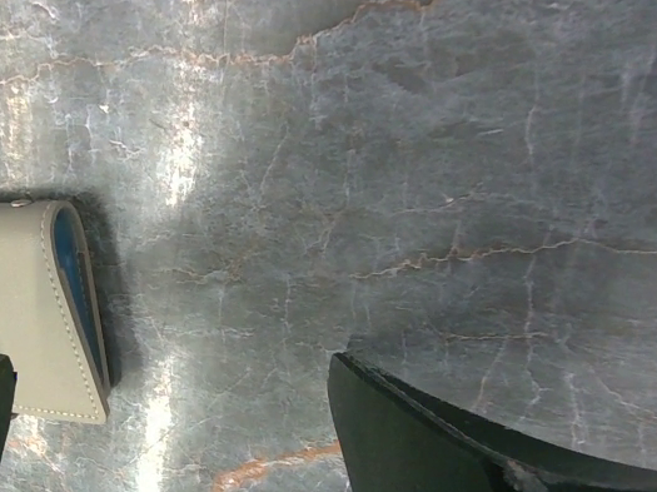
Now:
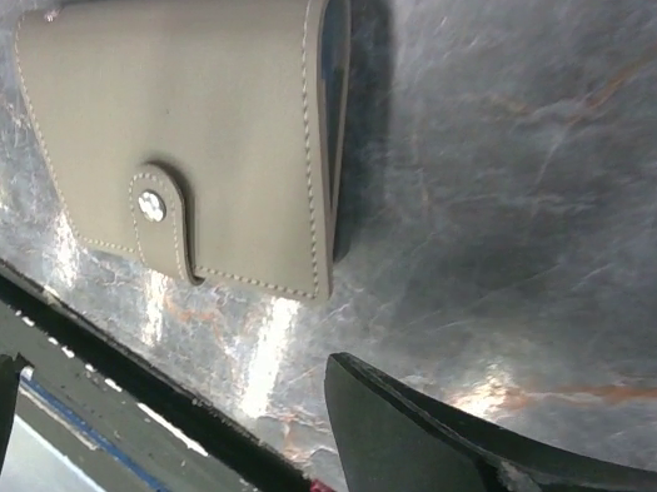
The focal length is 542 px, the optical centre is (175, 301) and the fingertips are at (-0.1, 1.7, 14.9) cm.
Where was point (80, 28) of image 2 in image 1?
out of view
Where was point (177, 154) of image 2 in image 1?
out of view
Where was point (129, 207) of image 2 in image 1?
out of view
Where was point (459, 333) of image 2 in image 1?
[209, 427]
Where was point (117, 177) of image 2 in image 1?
out of view
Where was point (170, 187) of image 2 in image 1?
out of view
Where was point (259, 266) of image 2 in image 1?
[53, 399]
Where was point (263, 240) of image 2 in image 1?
[51, 380]
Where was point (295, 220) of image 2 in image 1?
[69, 364]
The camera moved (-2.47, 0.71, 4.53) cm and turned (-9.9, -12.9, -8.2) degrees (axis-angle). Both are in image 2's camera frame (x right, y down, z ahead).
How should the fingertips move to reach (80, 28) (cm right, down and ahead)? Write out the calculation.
Match in image 1: out of view, so can't triangulate
Estimated depth ≈ 15.1 cm
Right of the camera = (x − centre x) × depth ÷ focal length = (80 − 175) × 15.1 ÷ 542 = -2.6 cm
Down from the camera = (y − centre y) × depth ÷ focal length = (28 − 301) × 15.1 ÷ 542 = -7.6 cm
Offset = (right, down, depth) − fingertips = (-2.6, -7.6, 15.1) − (-0.1, 1.7, 14.9) = (-2.5, -9.3, 0.2) cm
Between the fingers? no
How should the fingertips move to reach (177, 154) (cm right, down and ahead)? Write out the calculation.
Match in image 1: out of view, so can't triangulate
Estimated depth ≈ 14.8 cm
Right of the camera = (x − centre x) × depth ÷ focal length = (177 − 175) × 14.8 ÷ 542 = 0.1 cm
Down from the camera = (y − centre y) × depth ÷ focal length = (154 − 301) × 14.8 ÷ 542 = -4.0 cm
Offset = (right, down, depth) − fingertips = (0.1, -4.0, 14.8) − (-0.1, 1.7, 14.9) = (0.2, -5.7, -0.1) cm
Between the fingers? no
